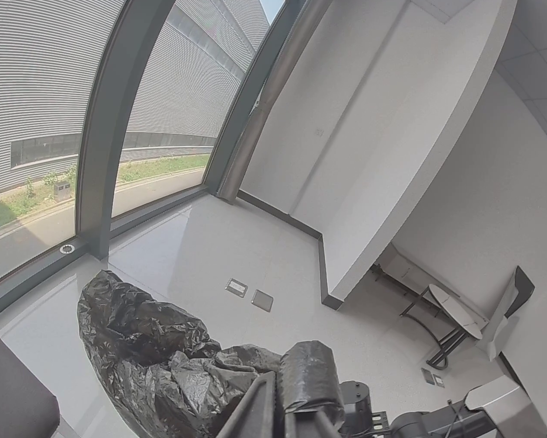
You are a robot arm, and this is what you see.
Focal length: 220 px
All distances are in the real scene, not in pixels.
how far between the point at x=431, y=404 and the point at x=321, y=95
Looks like 2.817 m.

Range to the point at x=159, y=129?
Roughly 1.236 m.

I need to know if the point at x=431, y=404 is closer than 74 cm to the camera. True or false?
False

